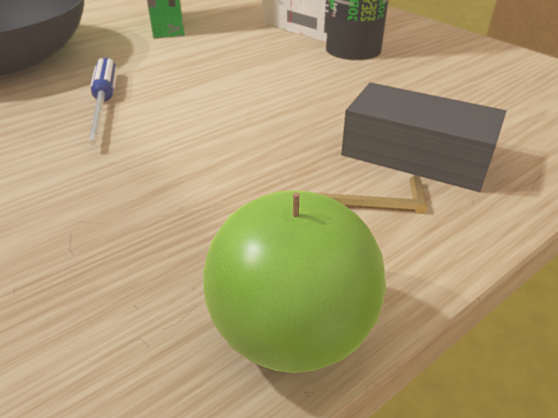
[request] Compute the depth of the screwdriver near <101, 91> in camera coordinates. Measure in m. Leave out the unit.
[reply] 0.408
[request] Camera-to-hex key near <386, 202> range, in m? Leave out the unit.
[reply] 0.300
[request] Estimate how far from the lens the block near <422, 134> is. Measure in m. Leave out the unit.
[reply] 0.313
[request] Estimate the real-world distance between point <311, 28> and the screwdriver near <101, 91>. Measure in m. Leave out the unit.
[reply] 0.250
